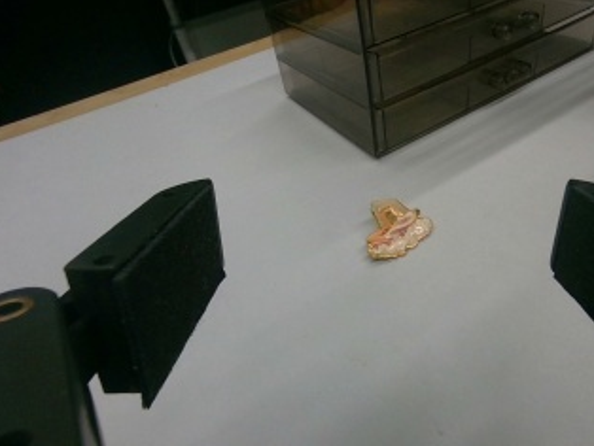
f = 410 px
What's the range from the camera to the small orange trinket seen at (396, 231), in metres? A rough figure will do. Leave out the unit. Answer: 0.21
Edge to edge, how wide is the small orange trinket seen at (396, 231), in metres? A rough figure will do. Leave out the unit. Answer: 0.03
